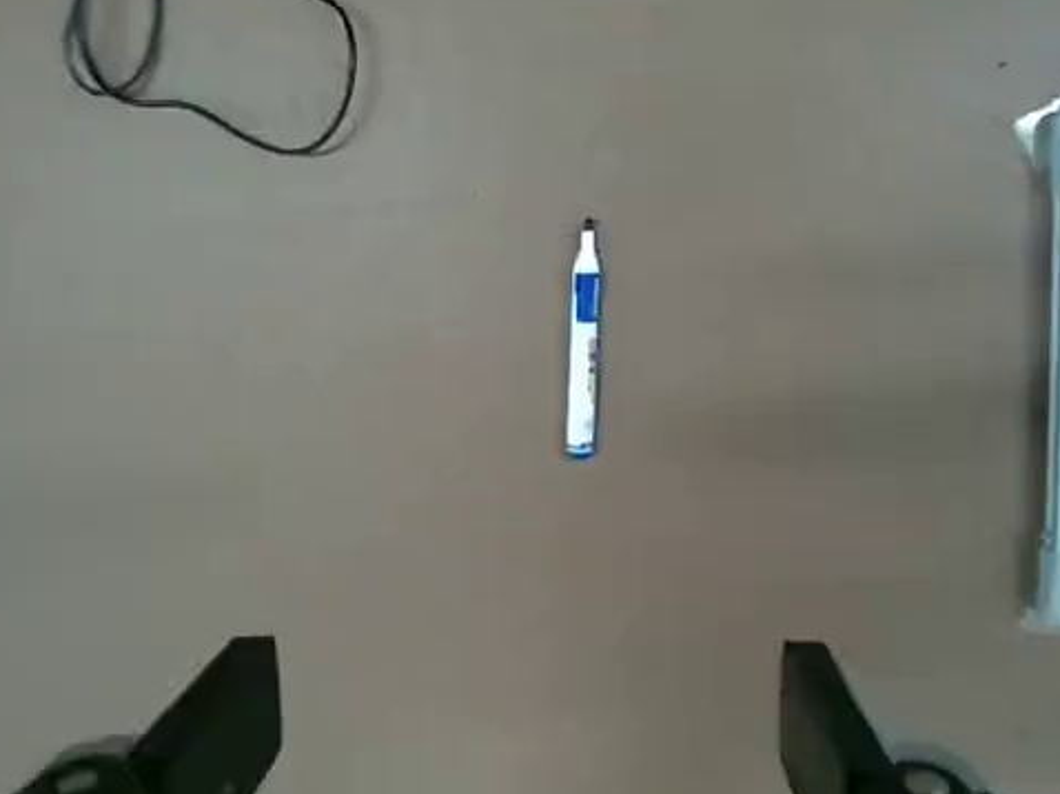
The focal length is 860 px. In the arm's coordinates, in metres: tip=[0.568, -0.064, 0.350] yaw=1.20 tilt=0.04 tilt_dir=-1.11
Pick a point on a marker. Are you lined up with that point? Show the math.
Marker: pixel (582, 342)
Spot straight below the gripper: (590, 370)
Error right in the picture ≈ -0.005 m
Error up in the picture ≈ 0.016 m
Picture right, in the arm's axes = (cos(yaw), sin(yaw)) = (cos(1.20), sin(1.20)) = (0.362, 0.932)
Picture up, in the arm's axes = (-sin(yaw), cos(yaw)) = (-0.932, 0.362)
Move = error right × picture right + error up × picture up = -0.005 × (0.362, 0.932) + 0.016 × (-0.932, 0.362) = (-0.017, 0.001) m
Goal = tip + move = (0.568, -0.064) + (-0.017, 0.001) = (0.551, -0.063) m
Length of the move = √((-0.017)² + 0.001²) = 0.017 m
Lined up (within 0.02 m)? 0.017 < 0.02, so yes
